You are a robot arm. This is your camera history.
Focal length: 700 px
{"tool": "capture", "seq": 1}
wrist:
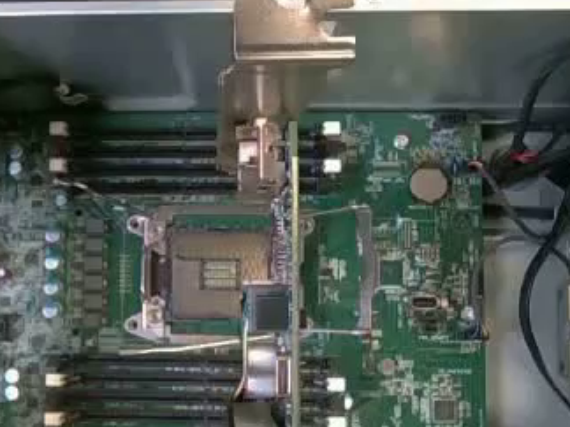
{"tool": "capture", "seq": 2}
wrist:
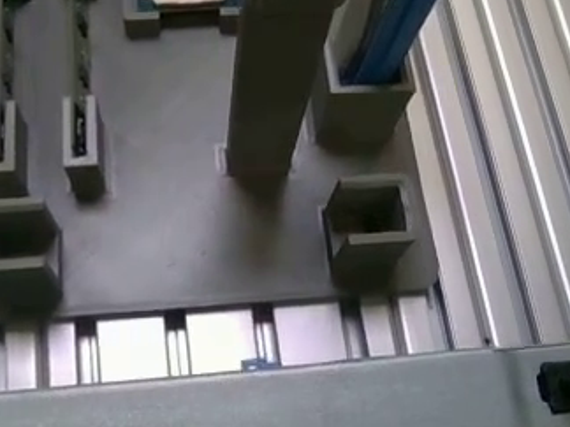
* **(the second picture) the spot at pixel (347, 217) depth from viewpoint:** 31.3cm.
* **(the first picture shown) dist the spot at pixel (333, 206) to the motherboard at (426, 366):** 9.8cm.
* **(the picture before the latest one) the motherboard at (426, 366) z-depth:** 36.7cm.
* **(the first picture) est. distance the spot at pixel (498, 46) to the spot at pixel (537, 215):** 13.9cm.
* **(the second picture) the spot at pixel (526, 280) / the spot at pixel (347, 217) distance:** 9.0cm.
